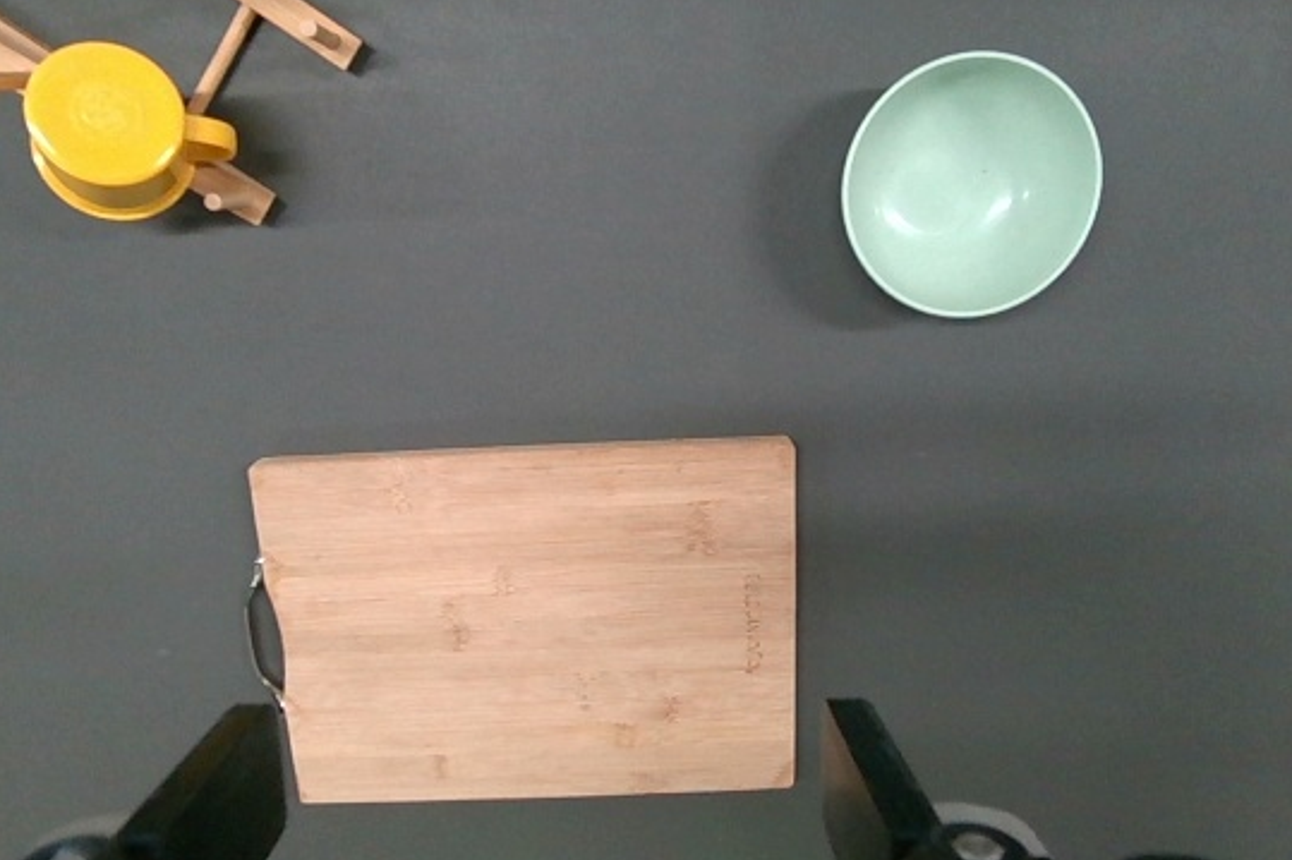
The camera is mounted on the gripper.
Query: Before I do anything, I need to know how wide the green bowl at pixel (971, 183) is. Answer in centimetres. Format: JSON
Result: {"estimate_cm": 13.4}
